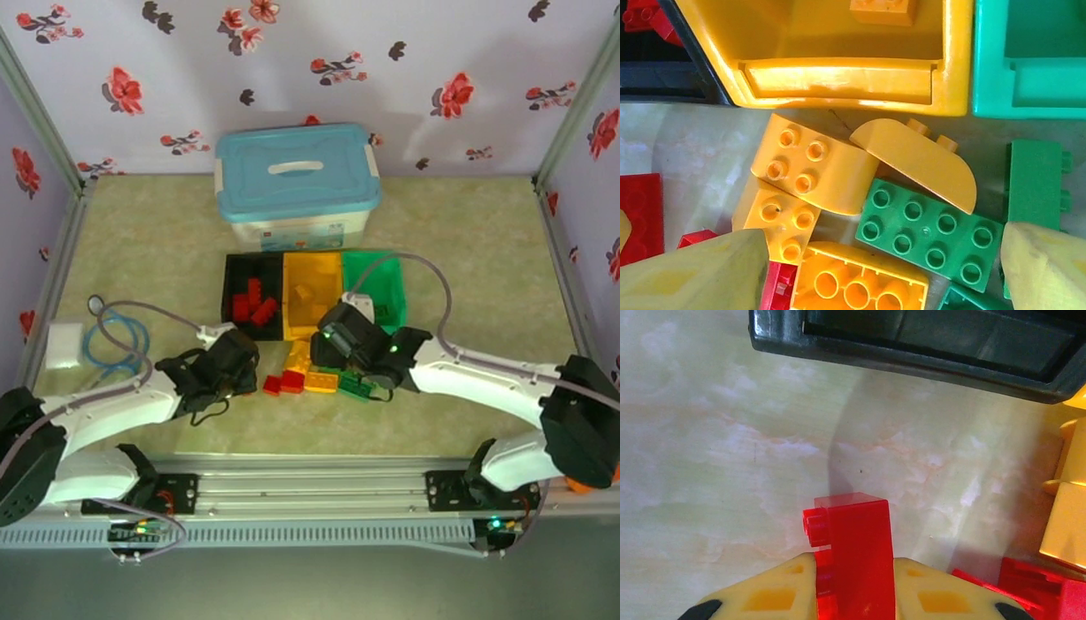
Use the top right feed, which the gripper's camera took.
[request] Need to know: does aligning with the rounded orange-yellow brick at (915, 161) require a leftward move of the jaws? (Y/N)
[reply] N
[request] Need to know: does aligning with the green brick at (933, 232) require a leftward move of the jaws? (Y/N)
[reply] N
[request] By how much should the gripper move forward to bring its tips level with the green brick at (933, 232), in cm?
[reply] ~5.0cm
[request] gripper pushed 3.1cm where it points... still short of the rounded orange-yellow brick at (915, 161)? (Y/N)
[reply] Y
